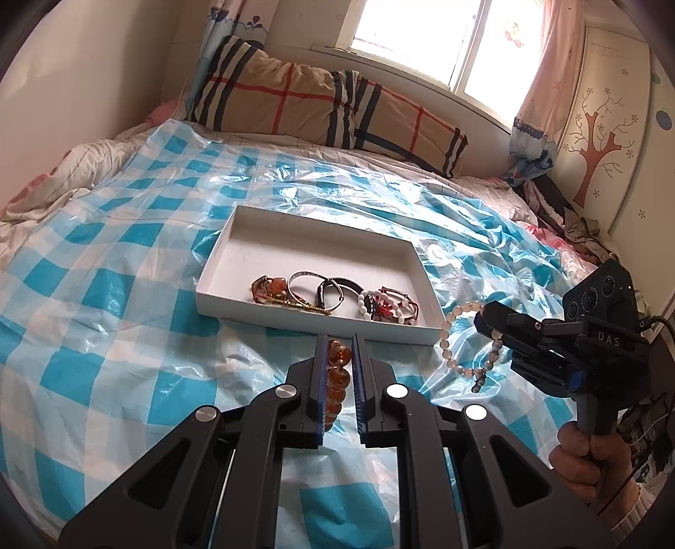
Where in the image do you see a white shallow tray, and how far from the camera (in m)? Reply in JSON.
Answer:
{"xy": [237, 253], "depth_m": 0.330}

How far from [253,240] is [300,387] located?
30.7 centimetres

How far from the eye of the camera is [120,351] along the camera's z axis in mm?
166

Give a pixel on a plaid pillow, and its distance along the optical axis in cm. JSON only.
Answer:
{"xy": [321, 104], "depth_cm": 80.3}

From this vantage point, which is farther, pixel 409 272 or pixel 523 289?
pixel 523 289

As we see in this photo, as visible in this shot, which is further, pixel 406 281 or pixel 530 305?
pixel 530 305

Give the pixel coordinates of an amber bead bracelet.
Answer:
(336,381)

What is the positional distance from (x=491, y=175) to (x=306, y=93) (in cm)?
109.0

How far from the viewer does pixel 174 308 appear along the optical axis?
0.24m

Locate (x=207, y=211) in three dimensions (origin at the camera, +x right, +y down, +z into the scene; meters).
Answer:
(-0.210, -0.105, 0.384)

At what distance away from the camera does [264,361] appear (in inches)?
8.69

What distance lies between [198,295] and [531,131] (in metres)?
1.60

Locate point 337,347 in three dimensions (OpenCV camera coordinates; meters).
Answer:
(0.001, 0.034, 0.121)

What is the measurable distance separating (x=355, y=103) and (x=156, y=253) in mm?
949

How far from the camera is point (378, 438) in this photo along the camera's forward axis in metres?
0.07

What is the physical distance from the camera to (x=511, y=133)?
107.0 centimetres

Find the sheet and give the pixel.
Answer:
(106, 296)

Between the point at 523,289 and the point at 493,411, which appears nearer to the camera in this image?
the point at 493,411

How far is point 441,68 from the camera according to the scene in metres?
1.02

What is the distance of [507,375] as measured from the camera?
0.26 metres

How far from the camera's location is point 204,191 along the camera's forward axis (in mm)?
434
